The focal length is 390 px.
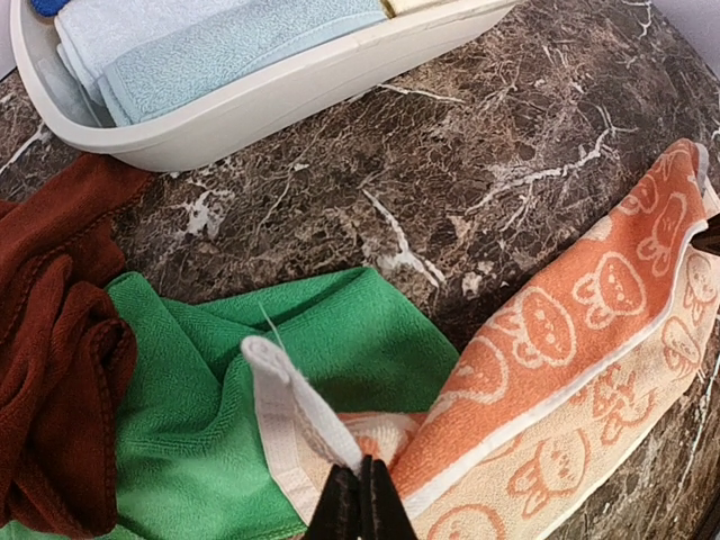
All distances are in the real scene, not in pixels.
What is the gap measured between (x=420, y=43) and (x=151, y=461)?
252 mm

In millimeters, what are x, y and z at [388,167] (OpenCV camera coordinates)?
(23, -63, 228)

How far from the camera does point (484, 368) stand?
186 millimetres

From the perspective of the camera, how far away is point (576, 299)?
0.704ft

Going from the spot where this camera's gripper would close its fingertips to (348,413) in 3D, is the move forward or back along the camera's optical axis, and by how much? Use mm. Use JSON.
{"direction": "forward", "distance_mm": 87}

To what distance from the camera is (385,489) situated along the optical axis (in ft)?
0.241

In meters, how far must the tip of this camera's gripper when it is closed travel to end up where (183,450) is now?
0.087

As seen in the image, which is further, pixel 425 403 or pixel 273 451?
pixel 425 403

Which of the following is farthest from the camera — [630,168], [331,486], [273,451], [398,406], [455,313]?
[630,168]

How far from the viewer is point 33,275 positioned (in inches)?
5.41

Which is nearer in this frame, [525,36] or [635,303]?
[635,303]

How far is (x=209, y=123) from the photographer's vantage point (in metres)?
0.148

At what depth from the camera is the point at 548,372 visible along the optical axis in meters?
0.198

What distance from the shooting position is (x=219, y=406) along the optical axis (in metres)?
0.156

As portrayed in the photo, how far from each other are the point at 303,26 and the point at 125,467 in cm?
22.0

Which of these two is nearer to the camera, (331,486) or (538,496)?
(331,486)

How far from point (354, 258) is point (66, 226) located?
0.514ft

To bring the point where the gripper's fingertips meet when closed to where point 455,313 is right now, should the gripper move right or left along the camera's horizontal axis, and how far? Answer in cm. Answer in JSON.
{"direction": "right", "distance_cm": 5.7}

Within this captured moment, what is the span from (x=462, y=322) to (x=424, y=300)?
26 millimetres

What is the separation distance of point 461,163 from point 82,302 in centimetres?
22.6

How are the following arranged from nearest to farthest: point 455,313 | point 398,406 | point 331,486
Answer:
point 331,486 < point 398,406 < point 455,313

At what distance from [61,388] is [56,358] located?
1.4 cm

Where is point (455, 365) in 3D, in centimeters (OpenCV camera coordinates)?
(5.6, 5.0, 19.6)

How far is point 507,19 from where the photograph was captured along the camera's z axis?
0.285 metres

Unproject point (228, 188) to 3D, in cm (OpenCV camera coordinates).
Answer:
(-7.0, -4.8, 21.3)

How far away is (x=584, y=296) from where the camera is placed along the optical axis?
0.709 ft

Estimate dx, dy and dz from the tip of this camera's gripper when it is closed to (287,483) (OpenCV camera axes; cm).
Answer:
(-3.2, 4.7, 7.1)
